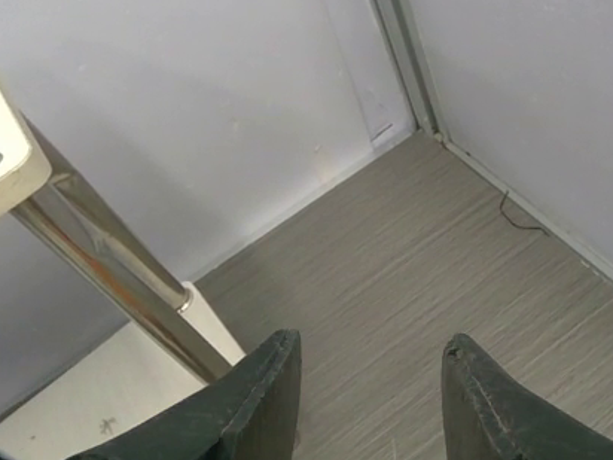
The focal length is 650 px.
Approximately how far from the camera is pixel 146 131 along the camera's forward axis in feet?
2.152

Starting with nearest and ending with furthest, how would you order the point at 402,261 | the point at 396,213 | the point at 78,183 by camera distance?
1. the point at 78,183
2. the point at 402,261
3. the point at 396,213

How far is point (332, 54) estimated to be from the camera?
2.282ft

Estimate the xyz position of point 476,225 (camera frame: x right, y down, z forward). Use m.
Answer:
(0.171, -0.004, 0.632)

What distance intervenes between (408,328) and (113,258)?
29.8cm

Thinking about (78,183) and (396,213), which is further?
(396,213)

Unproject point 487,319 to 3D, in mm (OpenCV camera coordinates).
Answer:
(162, 80, 559)

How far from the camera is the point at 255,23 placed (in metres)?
0.642

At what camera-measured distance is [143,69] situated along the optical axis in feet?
2.039

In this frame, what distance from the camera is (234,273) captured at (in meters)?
0.725

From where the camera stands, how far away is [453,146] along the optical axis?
2.426ft

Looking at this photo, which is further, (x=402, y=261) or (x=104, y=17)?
(x=402, y=261)

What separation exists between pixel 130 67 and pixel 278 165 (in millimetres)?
195

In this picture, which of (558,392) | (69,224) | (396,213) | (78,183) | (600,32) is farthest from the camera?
(396,213)

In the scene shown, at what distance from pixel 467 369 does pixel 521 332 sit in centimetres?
45.8

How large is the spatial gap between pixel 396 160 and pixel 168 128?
252mm

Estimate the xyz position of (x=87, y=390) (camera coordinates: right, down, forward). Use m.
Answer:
(-0.198, 0.147, 0.603)

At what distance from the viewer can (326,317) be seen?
63.2 centimetres

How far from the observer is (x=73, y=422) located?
1.924 feet

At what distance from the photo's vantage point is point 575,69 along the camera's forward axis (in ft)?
1.508

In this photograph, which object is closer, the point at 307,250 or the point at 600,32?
the point at 600,32

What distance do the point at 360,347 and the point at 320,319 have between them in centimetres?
5.9

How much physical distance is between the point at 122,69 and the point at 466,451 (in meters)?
0.578
